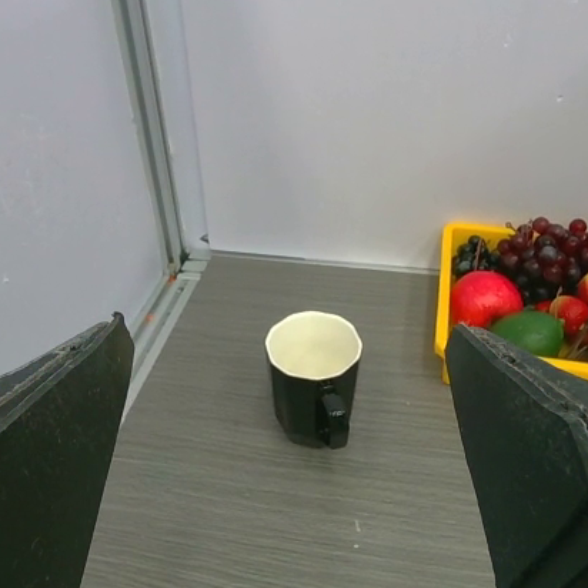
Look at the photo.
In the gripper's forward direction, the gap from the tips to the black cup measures 197 millimetres.
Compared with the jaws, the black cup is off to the right.
